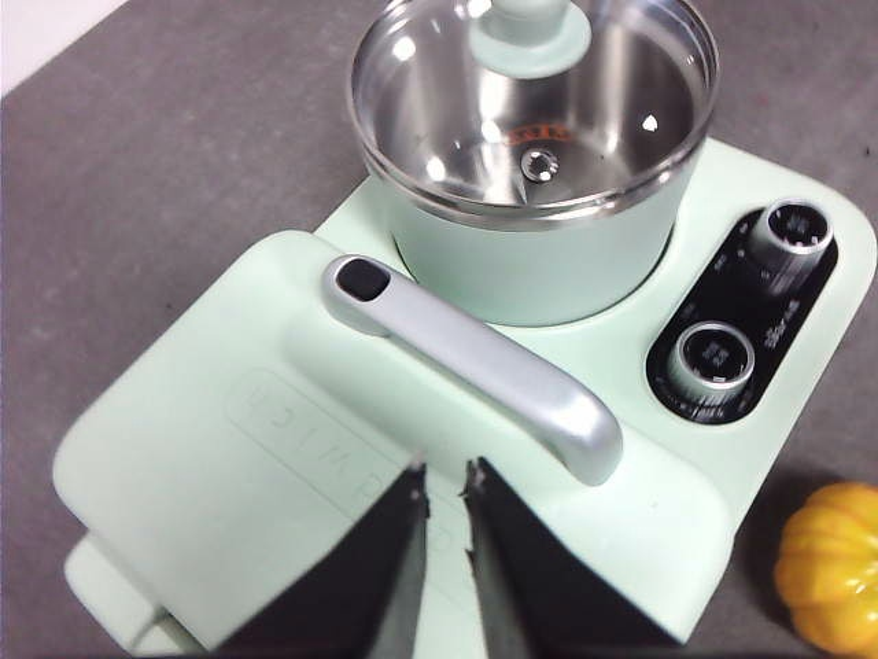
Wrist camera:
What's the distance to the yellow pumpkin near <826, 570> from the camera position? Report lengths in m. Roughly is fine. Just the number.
0.27
